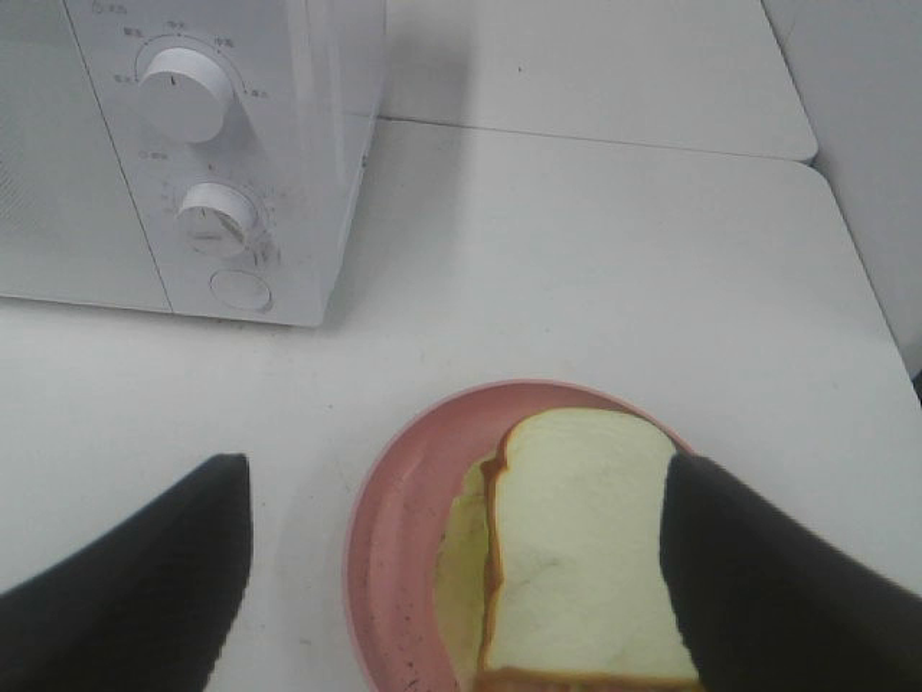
fingertip-to-microwave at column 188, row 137 lateral offset: left: 11.7 cm
fingertip-to-pink plate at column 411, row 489 lateral offset: left: 2.3 cm
Tool tip up/down in camera frame to the microwave: up
the pink plate depth from viewpoint: 39.8 cm
